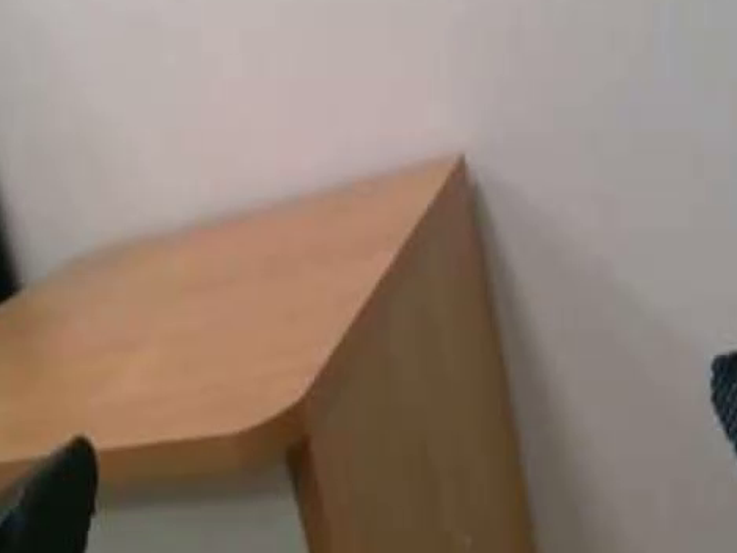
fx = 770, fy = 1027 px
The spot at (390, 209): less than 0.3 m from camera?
Nope.
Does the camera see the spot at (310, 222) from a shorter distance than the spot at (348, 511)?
Nope.
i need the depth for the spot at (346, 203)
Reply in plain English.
0.58 m.
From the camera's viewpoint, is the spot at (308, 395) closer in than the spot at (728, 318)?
Yep.
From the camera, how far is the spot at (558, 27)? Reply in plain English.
That's 0.55 m.
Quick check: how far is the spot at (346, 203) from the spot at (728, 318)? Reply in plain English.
I'd say 0.29 m.
